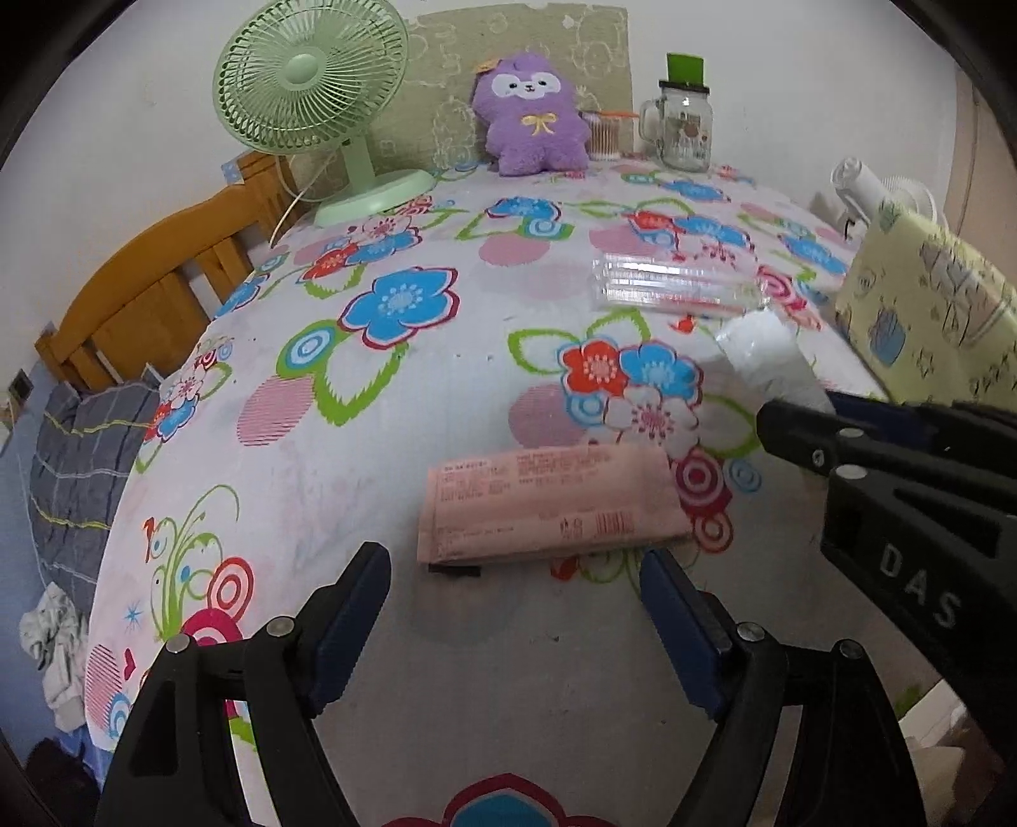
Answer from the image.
### Give an estimate of the overall length of the pink packet.
(A) 0.170 metres (B) 0.093 metres
B

### Which one is more distant from the lens: the purple plush toy or the pink packet?
(A) the purple plush toy (B) the pink packet
A

### Tell me how far it is between the pink packet seen at (588, 498) and the purple plush toy seen at (538, 130).
(A) 0.238 metres (B) 0.662 metres (C) 0.470 metres (D) 0.334 metres
C

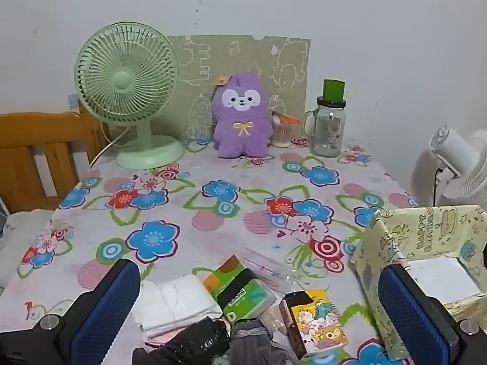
### Which one is more distant from the lens: the purple plush toy or the grey cloth seen at (255, 355)?
(A) the grey cloth (B) the purple plush toy
B

### Tell me how far it is between the yellow patterned box seen at (411, 233) and the white floor fan seen at (478, 162).
(A) 1.090 metres (B) 0.600 metres
B

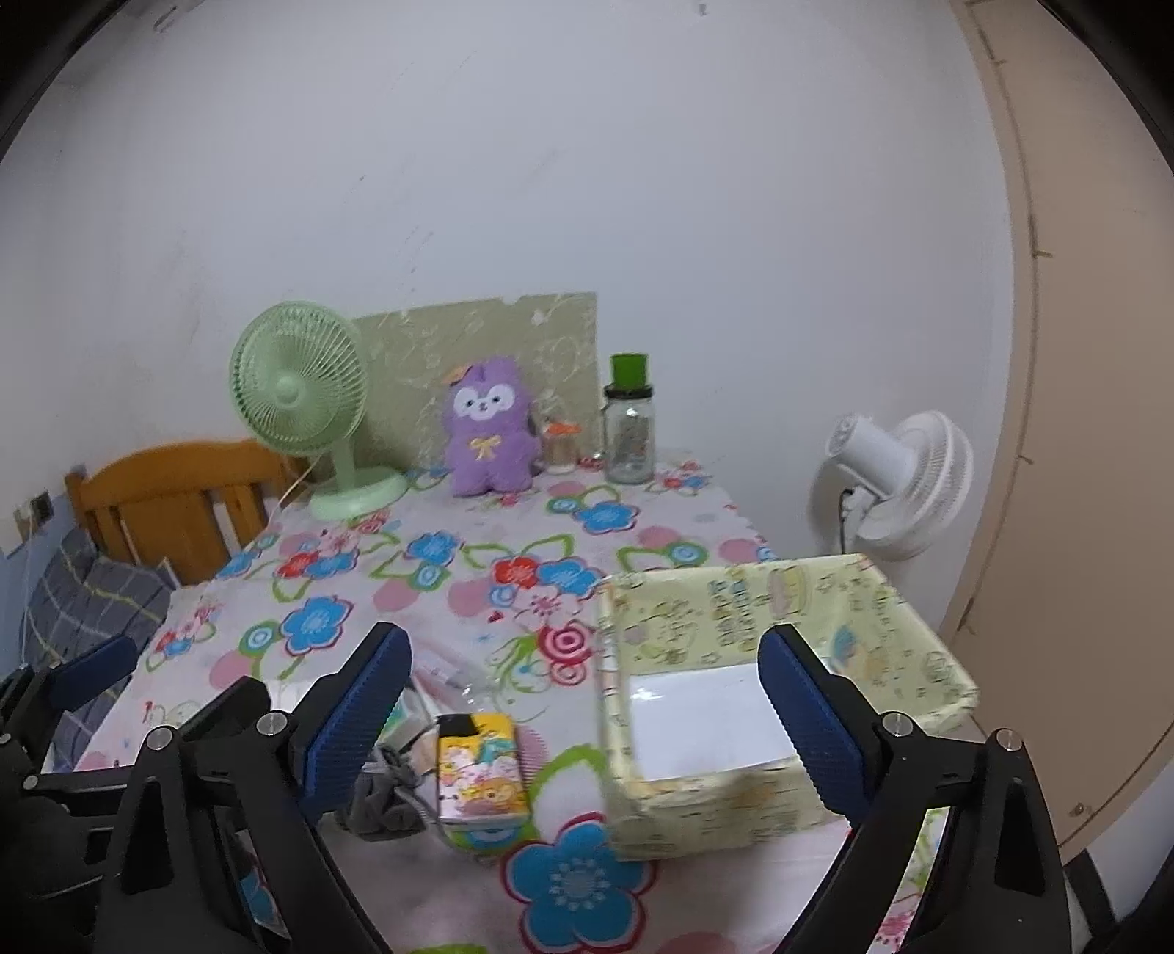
### Which one is more distant from the lens: the green desk fan or the green lid?
(A) the green desk fan (B) the green lid
B

### Tell me how far it is between the green desk fan seen at (299, 369) and the green lid seen at (629, 369).
(A) 0.217 metres (B) 0.904 metres (C) 0.443 metres (D) 1.845 metres
C

